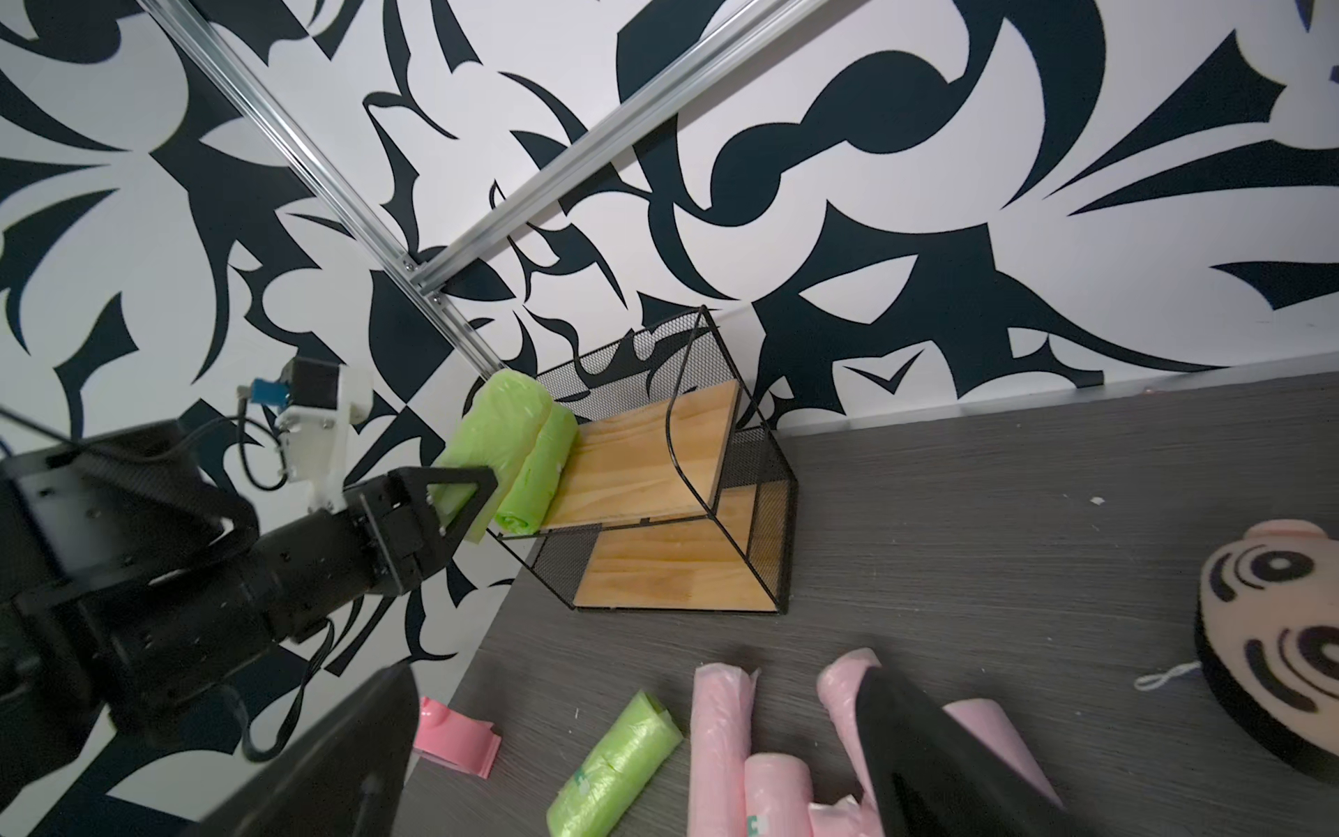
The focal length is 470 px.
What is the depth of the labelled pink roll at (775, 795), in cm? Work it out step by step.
Physical size ~ 4.7 cm
Endpoints: (745, 795), (812, 795)
Size in pixels = 812 - 745 = 67 px
Distance = focal length * physical size / size in pixels = 470 * 4.7 / 67 = 33.0 cm
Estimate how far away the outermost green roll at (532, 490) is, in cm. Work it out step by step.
Physical size ~ 14.7 cm
Endpoints: (509, 534), (574, 415)
Size in pixels = sqrt((574 - 509)**2 + (534 - 415)**2) = 136 px
Distance = focal length * physical size / size in pixels = 470 * 14.7 / 136 = 50.8 cm
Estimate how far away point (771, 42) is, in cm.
38.3
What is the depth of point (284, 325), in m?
0.63
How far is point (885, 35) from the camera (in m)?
0.36
